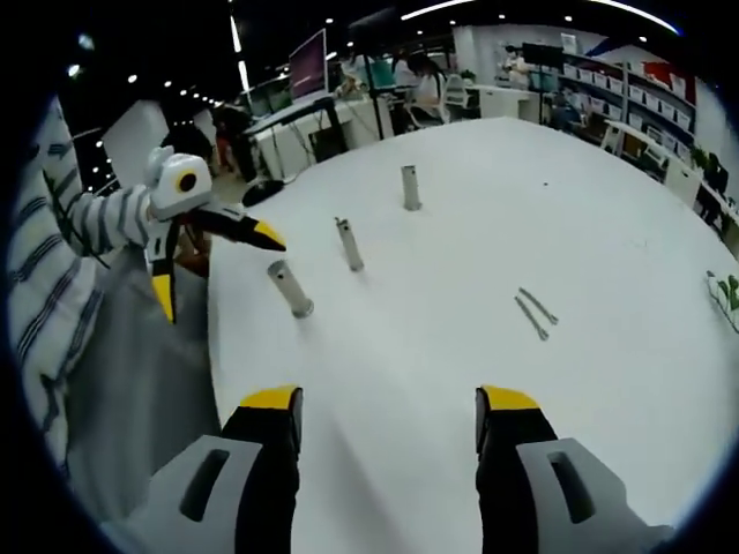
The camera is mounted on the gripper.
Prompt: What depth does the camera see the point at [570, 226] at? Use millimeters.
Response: I'd estimate 268 mm.

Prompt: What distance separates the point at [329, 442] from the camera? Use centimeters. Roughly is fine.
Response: About 16 cm from the camera.

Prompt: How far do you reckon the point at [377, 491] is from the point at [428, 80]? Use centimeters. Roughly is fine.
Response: Roughly 243 cm.

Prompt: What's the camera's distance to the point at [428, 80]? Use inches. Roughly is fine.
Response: Roughly 62 in.

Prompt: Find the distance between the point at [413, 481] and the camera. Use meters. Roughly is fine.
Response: The depth is 0.13 m.

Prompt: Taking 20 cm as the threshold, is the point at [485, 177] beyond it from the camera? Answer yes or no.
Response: yes

